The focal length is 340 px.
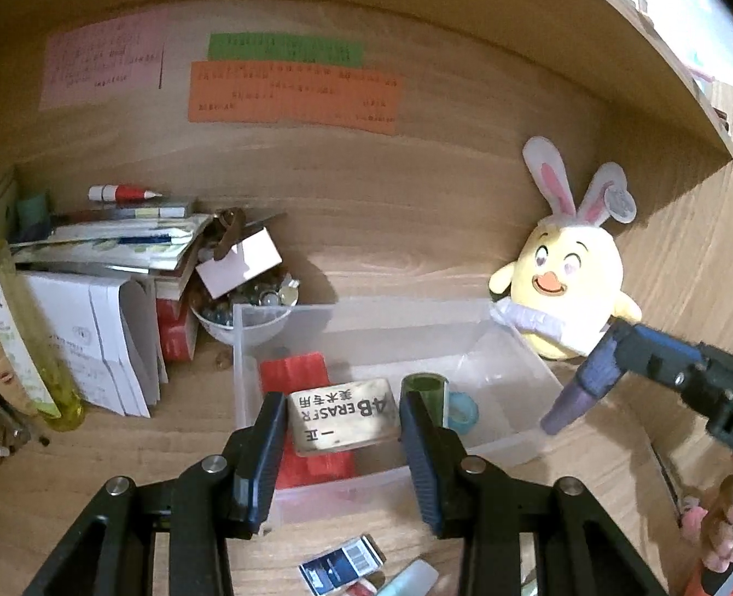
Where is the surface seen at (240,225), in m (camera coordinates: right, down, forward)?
(-0.109, -0.064, 0.275)

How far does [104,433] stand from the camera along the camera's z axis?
0.665 feet

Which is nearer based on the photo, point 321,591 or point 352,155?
point 321,591

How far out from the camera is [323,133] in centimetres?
30.3

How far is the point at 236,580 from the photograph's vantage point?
0.146 m

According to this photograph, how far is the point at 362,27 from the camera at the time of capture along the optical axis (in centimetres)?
24.7

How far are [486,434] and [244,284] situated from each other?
270mm

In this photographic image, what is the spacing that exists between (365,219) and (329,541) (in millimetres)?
314

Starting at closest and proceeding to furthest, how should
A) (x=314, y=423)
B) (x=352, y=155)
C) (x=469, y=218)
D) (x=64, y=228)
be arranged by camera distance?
(x=314, y=423) < (x=64, y=228) < (x=352, y=155) < (x=469, y=218)

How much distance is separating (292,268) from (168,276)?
0.530 ft

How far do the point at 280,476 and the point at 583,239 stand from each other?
388 mm

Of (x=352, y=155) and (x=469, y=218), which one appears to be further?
(x=469, y=218)

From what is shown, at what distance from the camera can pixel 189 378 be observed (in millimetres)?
277

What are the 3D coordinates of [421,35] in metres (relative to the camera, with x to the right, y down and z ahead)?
(0.060, -0.267, 0.262)

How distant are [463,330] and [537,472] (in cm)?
17.0

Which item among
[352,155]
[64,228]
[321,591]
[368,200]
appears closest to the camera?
[321,591]

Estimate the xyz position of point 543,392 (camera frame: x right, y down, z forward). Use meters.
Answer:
(0.161, 0.082, 0.266)

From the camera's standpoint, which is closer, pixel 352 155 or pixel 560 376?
pixel 352 155

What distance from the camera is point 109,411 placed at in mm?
221

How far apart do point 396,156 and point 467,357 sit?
0.237 m

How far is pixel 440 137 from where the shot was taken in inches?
13.17

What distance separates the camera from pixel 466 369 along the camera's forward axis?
359 mm

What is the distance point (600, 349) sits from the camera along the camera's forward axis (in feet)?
0.487
